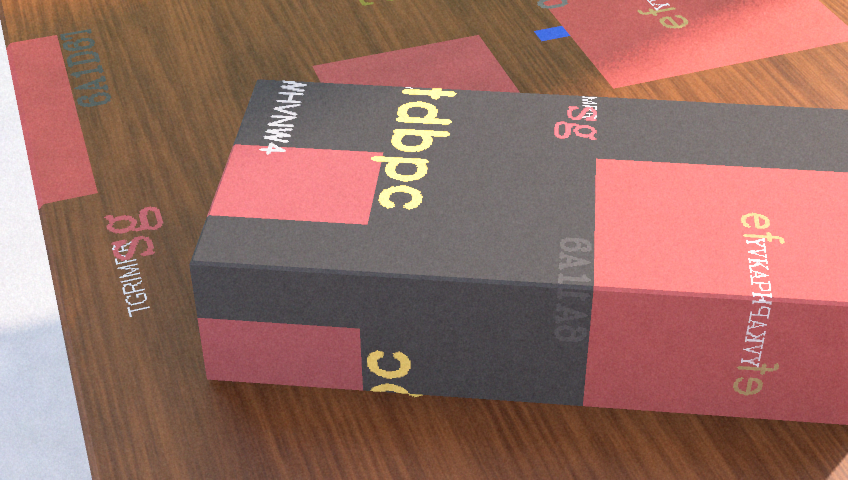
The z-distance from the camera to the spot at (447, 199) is 37 centimetres.
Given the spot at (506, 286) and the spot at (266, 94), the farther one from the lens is the spot at (266, 94).
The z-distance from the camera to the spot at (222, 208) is 37 centimetres.
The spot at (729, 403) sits 36 centimetres from the camera.
